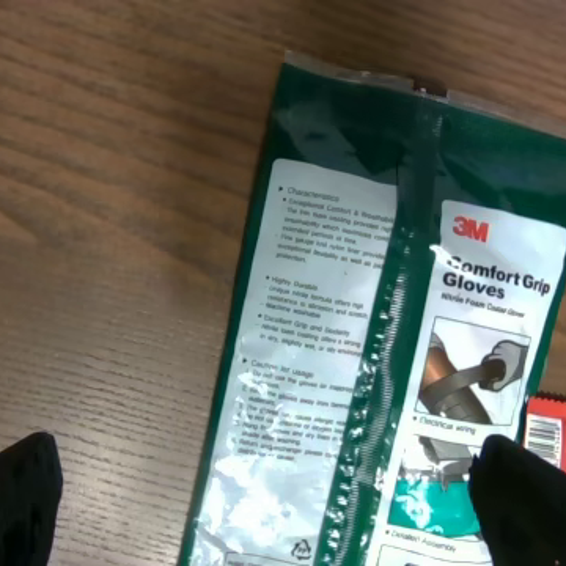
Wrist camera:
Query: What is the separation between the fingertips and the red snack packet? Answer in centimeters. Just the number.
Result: 18.1
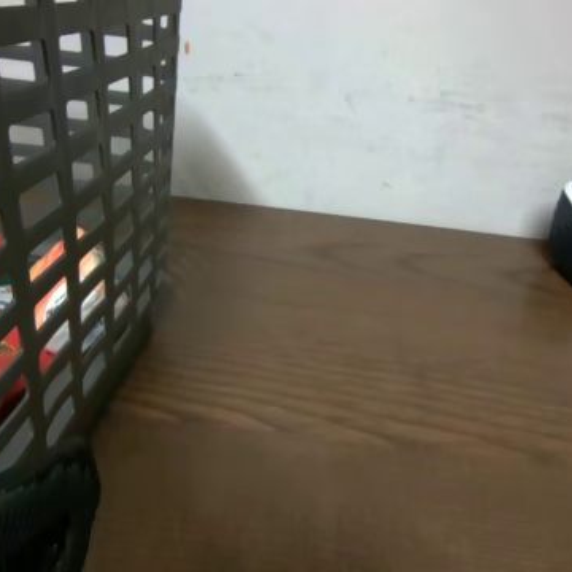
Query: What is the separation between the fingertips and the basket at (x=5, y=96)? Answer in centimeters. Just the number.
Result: 16.1
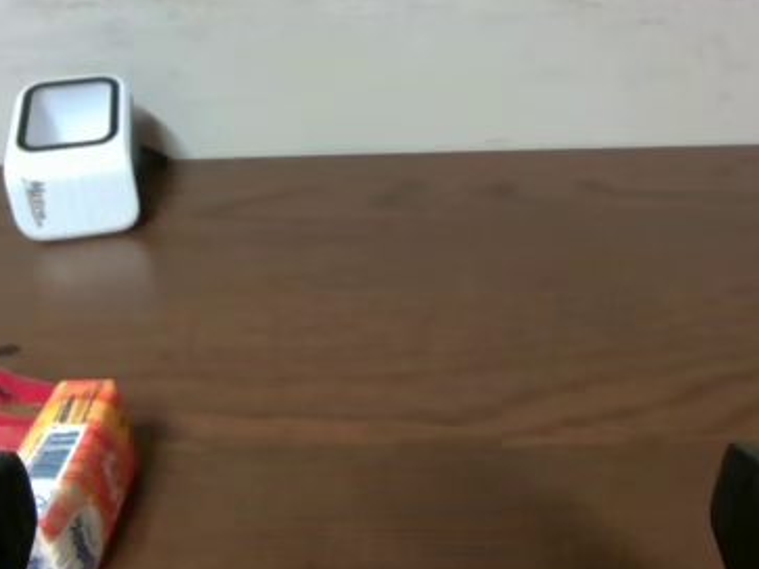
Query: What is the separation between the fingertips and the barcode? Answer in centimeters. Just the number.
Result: 19.8
